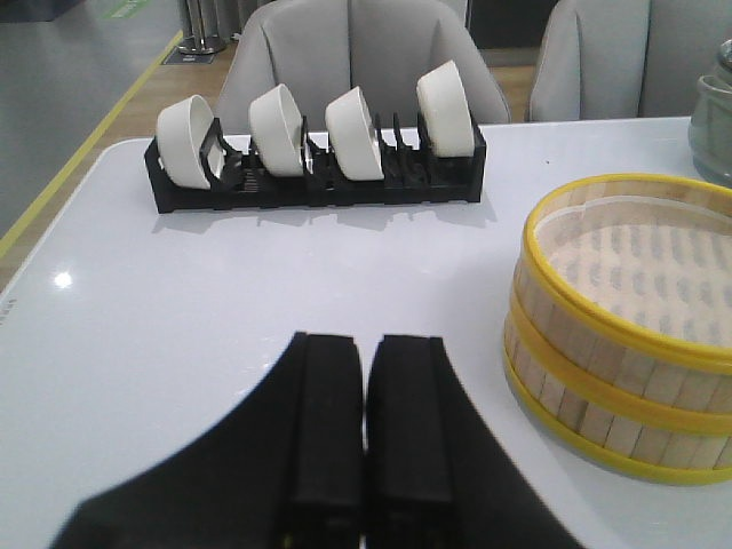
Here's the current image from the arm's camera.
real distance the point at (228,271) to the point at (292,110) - 24.6 centimeters
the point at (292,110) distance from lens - 72.9 centimeters
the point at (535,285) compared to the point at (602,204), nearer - the point at (535,285)
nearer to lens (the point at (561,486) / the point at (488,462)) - the point at (488,462)
